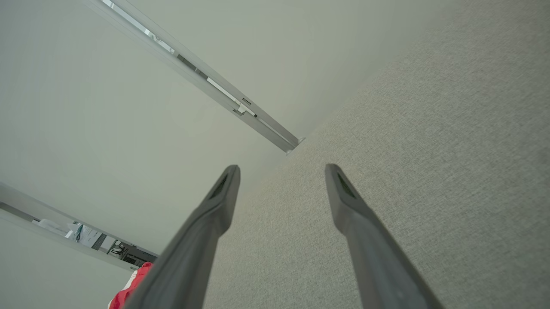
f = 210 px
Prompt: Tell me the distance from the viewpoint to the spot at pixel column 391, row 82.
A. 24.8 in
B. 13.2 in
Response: B

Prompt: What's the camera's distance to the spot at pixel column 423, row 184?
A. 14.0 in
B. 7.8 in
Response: B

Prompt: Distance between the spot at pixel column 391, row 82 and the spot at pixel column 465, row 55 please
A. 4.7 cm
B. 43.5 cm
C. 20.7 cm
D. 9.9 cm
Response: D

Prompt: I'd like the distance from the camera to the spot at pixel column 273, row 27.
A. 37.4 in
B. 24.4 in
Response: B

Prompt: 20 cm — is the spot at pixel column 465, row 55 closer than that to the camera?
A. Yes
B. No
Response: B

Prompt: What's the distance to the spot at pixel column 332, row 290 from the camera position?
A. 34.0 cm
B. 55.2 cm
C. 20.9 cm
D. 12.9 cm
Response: C

